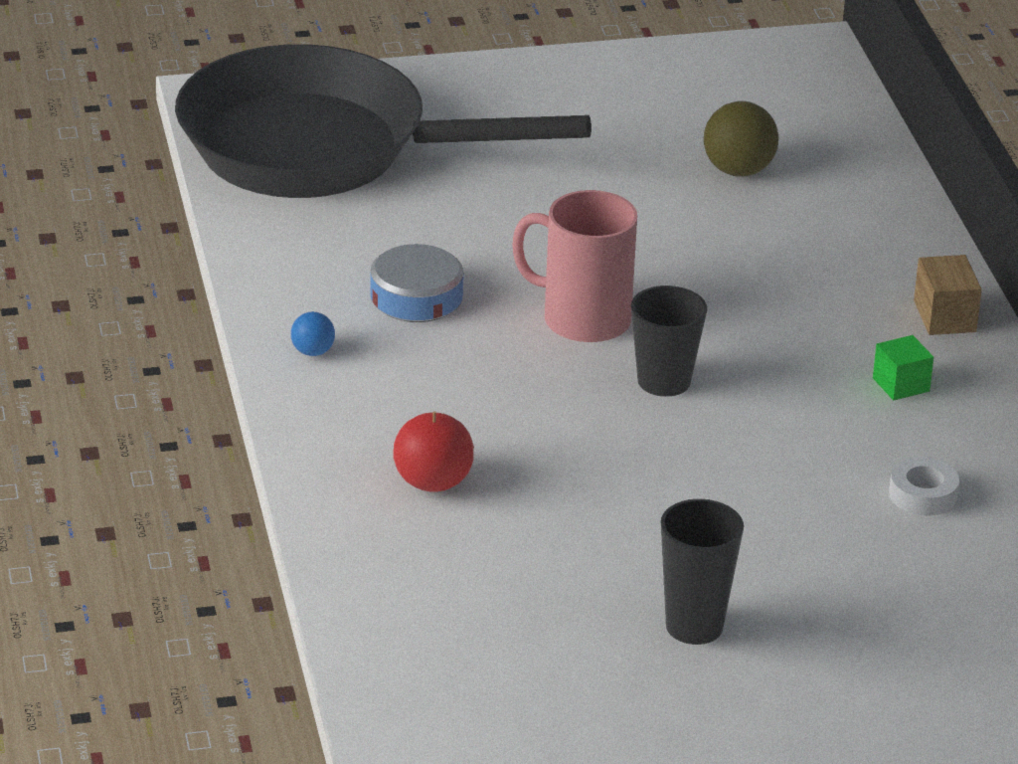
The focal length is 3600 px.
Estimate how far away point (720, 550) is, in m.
2.837
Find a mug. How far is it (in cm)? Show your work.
Position in the image: (585, 264)
Edges: (568, 338), (577, 191)
Apparent size = sqrt((577 - 568)^2 + (338 - 191)^2) = 147 px
Physical size: about 13.3 cm
Distance from the camera = focal length * physical size / apparent size = 3600 * 13.3 / 147 = 325.7 cm
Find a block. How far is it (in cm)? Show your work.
Position in the image: (947, 294)
Edges: (945, 255), (950, 333)
Apparent size = sqrt((950 - 945)^2 + (333 - 255)^2) = 78 px
Physical size: about 7.2 cm
Distance from the camera = focal length * physical size / apparent size = 3600 * 7.2 / 78 = 332.3 cm
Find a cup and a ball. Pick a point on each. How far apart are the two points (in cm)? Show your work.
Cup: pixel (666, 337), depth: about 313.6 cm
Ball: pixel (312, 333), depth: about 319.1 cm
Difference in the image plane: about 31.2 cm
Depth difference = 319.1 - 313.6 = 5.5 cm
Distance = sqrt(difference in the image plane^2 + depth difference^2) = sqrt(31.2^2 + 5.5^2) = 31.7 cm
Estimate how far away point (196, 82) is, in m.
3.525
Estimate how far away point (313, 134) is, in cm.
352.0
